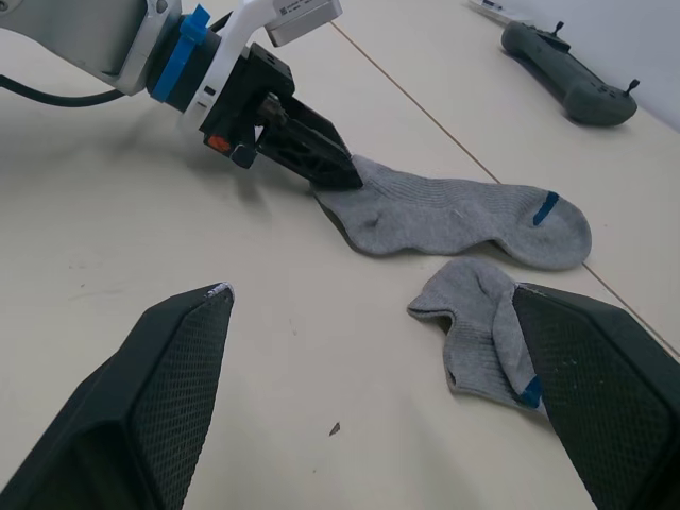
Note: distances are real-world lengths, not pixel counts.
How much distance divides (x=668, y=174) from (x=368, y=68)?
0.342 metres

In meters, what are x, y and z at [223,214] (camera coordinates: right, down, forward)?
(-0.067, -0.022, 0.239)

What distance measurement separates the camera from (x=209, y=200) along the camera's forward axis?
0.800 feet

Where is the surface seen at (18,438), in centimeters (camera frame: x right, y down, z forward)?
(-11.2, 6.5, 14.3)

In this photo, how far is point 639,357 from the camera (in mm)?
65

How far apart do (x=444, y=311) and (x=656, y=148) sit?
44.1 cm

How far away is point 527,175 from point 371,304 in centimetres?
22.0

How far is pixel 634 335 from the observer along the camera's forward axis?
0.227 ft

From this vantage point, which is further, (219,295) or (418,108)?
(418,108)

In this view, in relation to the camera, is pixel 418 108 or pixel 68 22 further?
pixel 418 108

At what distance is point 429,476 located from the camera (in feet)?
0.553

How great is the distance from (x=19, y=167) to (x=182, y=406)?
227mm

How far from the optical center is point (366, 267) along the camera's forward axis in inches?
9.41

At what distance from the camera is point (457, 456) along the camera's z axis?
177 mm

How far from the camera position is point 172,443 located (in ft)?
0.222

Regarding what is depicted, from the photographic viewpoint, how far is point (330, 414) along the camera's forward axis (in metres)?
0.176

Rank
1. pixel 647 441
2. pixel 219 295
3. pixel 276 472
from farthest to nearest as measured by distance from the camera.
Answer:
pixel 276 472, pixel 219 295, pixel 647 441

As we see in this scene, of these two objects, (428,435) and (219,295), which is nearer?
(219,295)

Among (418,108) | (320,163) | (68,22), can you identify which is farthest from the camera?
(418,108)

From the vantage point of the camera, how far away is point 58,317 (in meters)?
0.177

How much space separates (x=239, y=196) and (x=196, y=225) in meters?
0.036

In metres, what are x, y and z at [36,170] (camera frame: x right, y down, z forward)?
(-0.168, -0.045, 0.227)

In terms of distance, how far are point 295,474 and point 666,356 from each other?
13.3 cm
